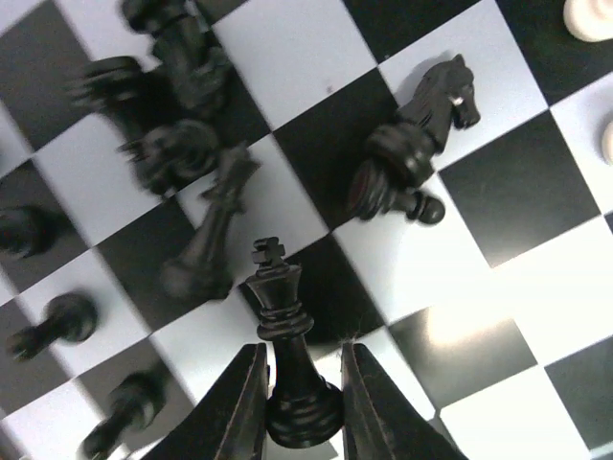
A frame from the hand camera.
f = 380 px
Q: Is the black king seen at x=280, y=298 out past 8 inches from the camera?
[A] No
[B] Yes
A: [A] No
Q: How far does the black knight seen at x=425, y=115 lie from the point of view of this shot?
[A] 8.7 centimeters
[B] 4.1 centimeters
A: [A] 8.7 centimeters
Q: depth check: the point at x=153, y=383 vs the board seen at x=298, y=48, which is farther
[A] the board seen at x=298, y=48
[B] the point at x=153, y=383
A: [B] the point at x=153, y=383
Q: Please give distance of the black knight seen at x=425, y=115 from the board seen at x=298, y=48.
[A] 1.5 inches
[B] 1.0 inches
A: [A] 1.5 inches
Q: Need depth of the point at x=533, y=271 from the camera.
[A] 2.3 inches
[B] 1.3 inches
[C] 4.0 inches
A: [C] 4.0 inches
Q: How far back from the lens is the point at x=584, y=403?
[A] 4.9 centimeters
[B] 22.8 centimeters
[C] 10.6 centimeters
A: [C] 10.6 centimeters
